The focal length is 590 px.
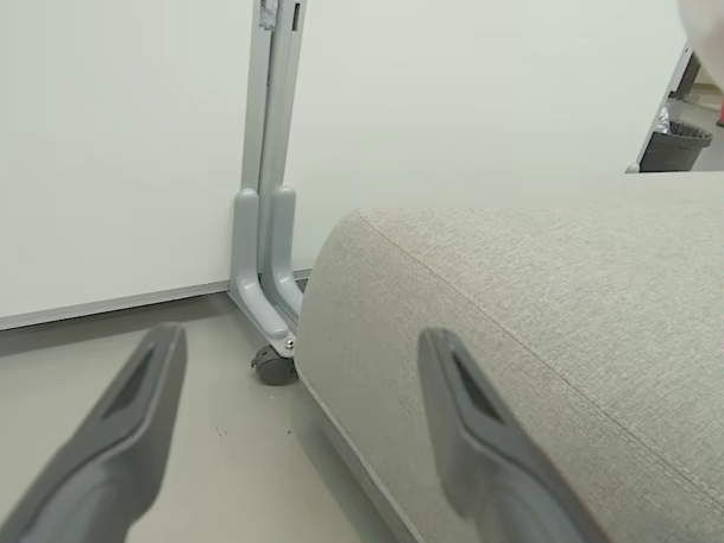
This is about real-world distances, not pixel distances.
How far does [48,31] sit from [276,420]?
55.7cm

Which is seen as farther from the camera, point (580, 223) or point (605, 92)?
point (605, 92)

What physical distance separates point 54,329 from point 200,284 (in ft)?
0.80

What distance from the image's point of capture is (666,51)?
1336 mm

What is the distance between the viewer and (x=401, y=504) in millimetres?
547

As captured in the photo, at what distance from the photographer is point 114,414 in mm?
79

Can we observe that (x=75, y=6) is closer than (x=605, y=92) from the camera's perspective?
Yes

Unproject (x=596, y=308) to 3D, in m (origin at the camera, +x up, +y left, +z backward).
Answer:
(-0.030, -0.181, -0.477)

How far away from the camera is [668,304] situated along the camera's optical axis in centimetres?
49.1

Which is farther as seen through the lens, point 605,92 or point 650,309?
point 605,92

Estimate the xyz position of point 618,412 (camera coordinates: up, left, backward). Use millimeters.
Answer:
(-94, -169, -402)

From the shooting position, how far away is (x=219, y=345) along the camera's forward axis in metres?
0.91

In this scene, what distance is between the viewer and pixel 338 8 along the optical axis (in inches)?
33.01

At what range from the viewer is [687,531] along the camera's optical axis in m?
0.35

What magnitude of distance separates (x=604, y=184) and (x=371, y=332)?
0.37 meters

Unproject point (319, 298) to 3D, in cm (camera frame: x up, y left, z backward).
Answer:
(-3.1, 4.7, -65.2)

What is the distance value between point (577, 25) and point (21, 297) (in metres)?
1.05

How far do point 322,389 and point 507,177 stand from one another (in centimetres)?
72.9

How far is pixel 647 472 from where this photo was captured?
37.4 cm

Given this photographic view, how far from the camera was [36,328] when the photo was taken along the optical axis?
33.62 inches

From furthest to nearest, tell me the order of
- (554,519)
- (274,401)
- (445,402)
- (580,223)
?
(274,401)
(580,223)
(445,402)
(554,519)

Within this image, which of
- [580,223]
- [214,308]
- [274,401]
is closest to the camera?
[580,223]

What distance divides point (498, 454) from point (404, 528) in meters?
0.53
